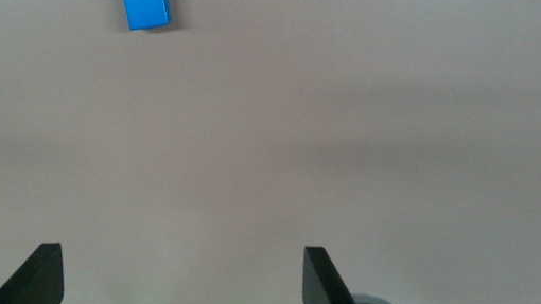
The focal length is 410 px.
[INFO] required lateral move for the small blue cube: left
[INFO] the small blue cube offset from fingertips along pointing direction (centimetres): 36.8
